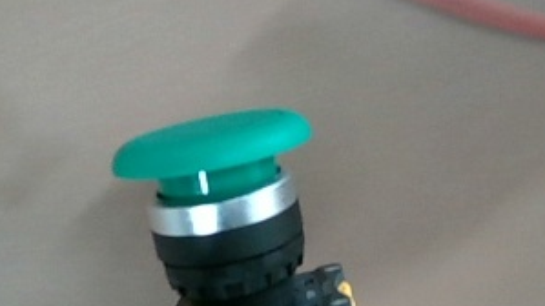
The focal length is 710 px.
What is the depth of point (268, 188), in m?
0.13
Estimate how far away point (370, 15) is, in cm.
19.8
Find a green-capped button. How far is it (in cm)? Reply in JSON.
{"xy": [214, 159], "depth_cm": 12.6}
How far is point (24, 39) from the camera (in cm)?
18.3
